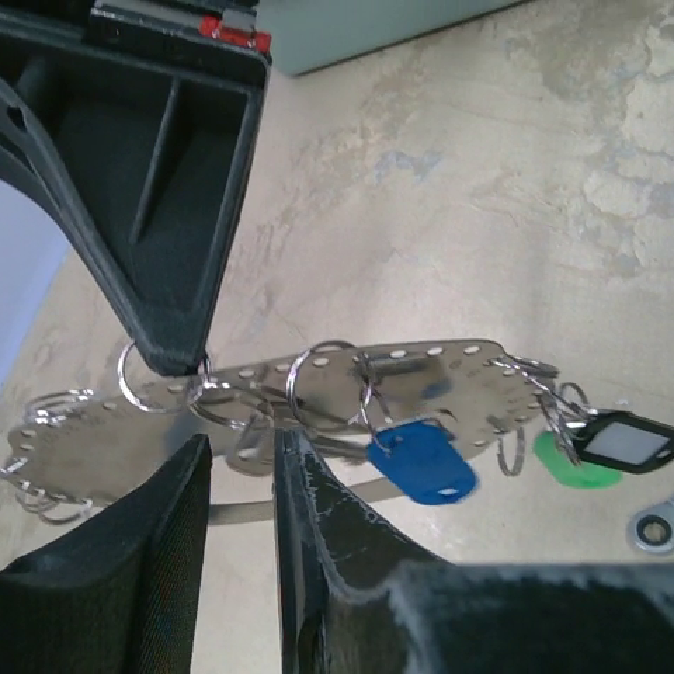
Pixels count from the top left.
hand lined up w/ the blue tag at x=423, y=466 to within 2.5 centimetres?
nope

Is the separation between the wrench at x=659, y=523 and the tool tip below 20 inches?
yep

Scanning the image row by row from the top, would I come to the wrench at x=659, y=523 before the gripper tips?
Nope.

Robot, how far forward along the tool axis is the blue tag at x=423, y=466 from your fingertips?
11 millimetres more.

